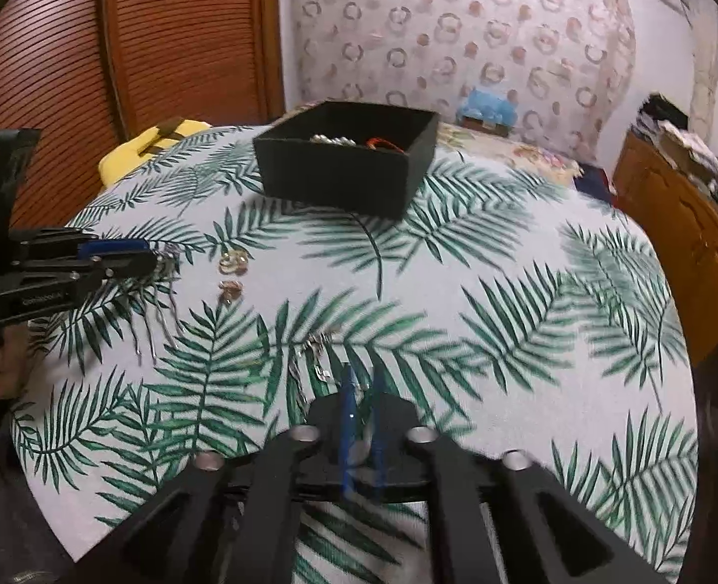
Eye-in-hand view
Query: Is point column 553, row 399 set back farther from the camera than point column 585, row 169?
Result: No.
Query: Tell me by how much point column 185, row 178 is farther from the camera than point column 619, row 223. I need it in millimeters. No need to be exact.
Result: 62 millimetres.
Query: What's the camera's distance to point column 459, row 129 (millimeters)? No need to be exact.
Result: 1183 millimetres.
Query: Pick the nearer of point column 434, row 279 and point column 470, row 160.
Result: Point column 434, row 279.
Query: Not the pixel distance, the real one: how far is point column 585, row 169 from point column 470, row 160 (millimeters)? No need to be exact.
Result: 1201 millimetres.
